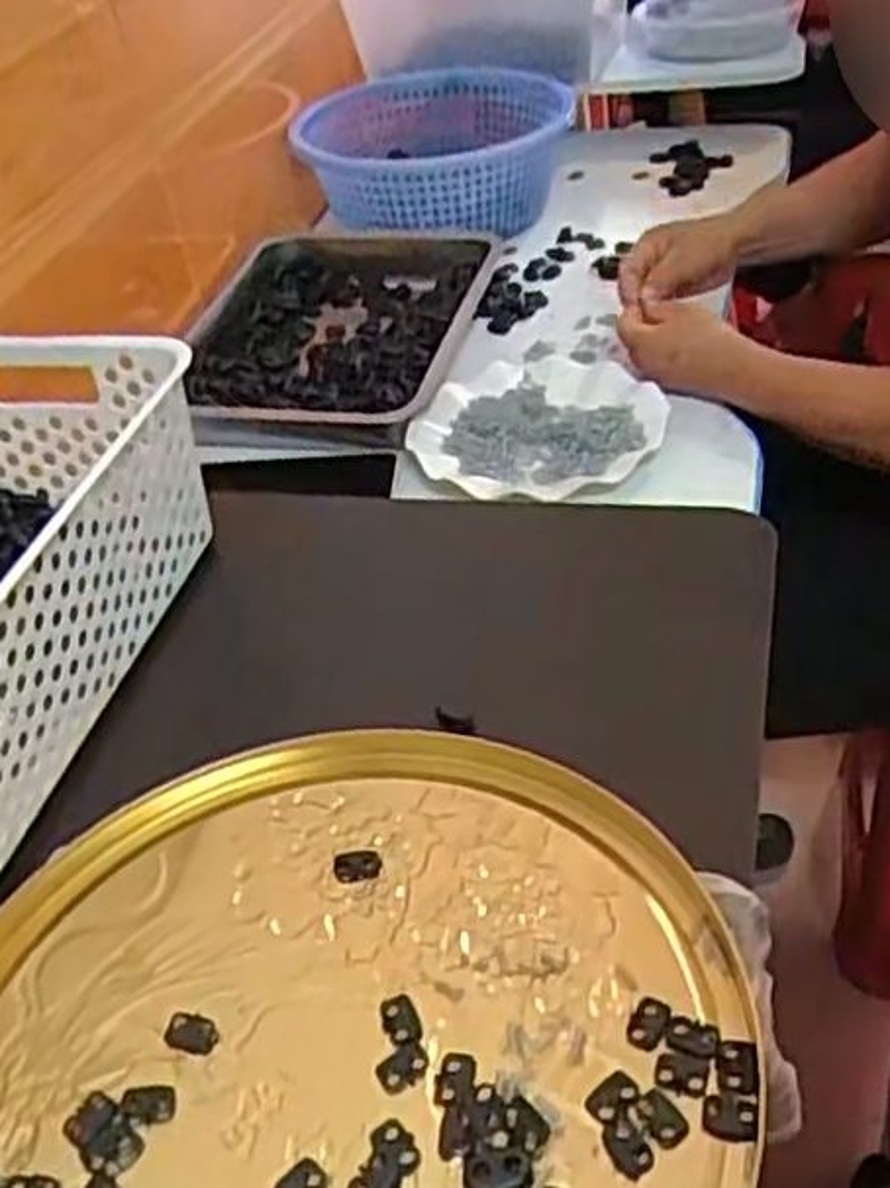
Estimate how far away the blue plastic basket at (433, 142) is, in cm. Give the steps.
Opposite edges: (287, 138), (559, 155)
True span ≈ 27.3 cm
Span in pixels = √((559 − 287)² + (155 − 138)²) = 273 px
Focal length ≈ 1230 px
Distance from the camera = focal length × true span ÷ span in pixels = 1230 × 27.3 ÷ 273 = 123.0 cm
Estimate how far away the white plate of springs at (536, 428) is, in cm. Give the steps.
Opposite edges: (407, 429), (666, 428)
True span ≈ 19.4 cm
Span in pixels = √((666 − 407)² + (429 − 428)²) = 259 px
Distance from the camera = focal length × true span ÷ span in pixels = 1230 × 19.4 ÷ 259 = 92.1 cm
